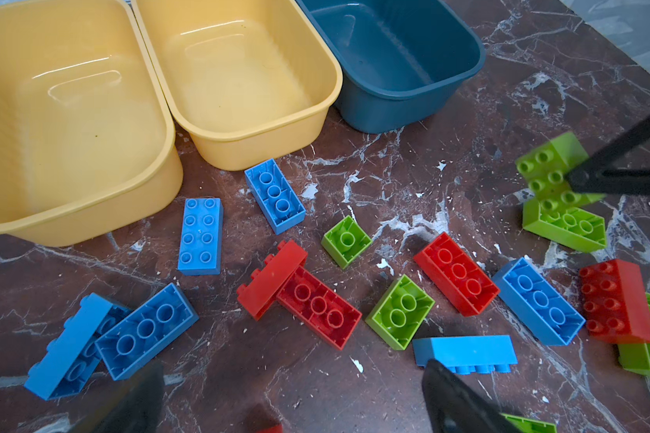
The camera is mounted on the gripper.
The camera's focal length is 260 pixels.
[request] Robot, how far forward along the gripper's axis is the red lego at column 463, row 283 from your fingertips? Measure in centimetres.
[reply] 12.2 centimetres.
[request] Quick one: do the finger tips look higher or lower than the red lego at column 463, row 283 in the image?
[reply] Lower.
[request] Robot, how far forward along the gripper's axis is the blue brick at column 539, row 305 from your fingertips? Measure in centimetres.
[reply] 10.8 centimetres.
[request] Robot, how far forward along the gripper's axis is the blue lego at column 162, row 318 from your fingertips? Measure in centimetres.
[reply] 9.3 centimetres.
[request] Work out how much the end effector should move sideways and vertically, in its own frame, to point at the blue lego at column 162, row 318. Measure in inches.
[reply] Left: 3.9 inches, down: 2.5 inches.
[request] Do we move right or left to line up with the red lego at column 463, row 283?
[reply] Right.
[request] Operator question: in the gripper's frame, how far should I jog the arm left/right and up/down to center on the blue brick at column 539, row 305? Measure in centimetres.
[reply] Right: 21.2 centimetres, down: 6.8 centimetres.
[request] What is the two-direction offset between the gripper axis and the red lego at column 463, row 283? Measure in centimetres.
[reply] Right: 15.2 centimetres, down: 5.6 centimetres.
